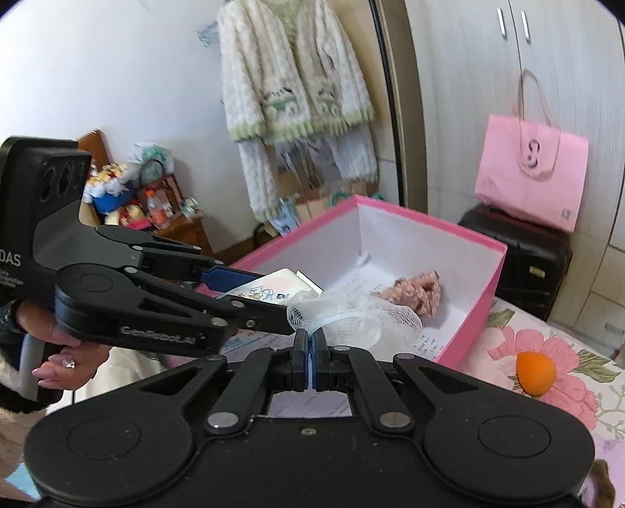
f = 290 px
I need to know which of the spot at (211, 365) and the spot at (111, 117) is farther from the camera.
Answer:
spot at (111, 117)
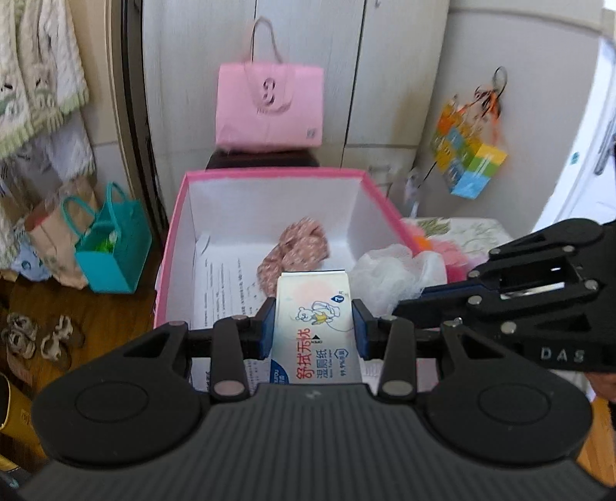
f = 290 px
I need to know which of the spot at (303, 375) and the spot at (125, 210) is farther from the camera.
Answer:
spot at (125, 210)
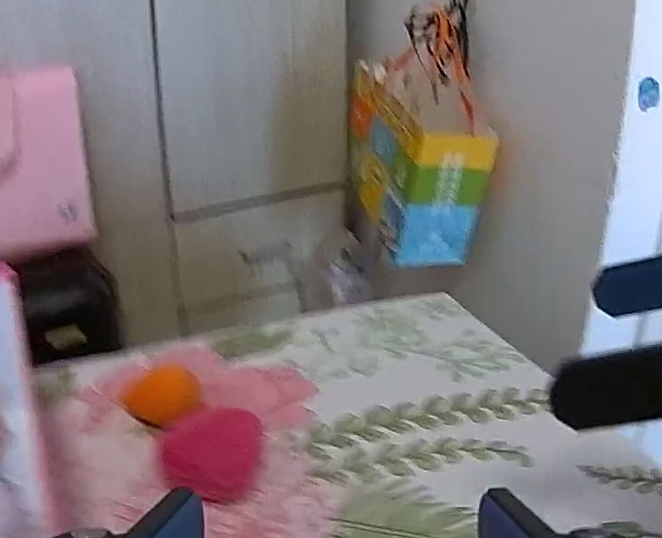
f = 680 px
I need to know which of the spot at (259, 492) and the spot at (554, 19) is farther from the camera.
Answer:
spot at (554, 19)
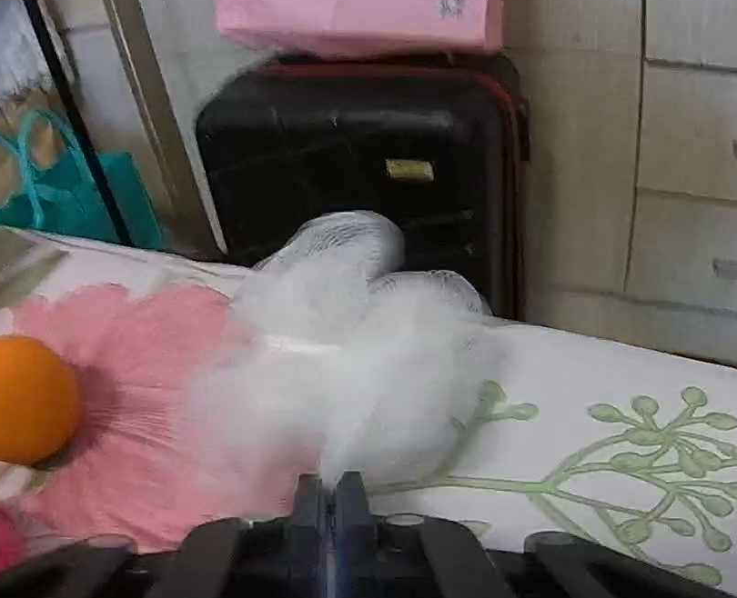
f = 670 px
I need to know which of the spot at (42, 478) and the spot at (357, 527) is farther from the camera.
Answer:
spot at (42, 478)
